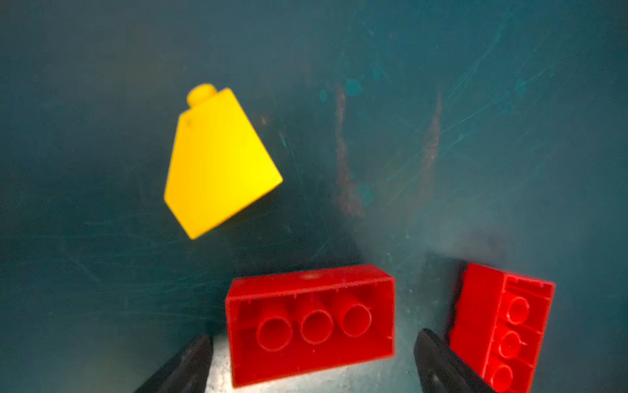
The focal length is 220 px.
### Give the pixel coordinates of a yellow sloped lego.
x=218, y=163

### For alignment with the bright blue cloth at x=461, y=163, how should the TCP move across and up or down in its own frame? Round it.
This photo doesn't show any bright blue cloth.

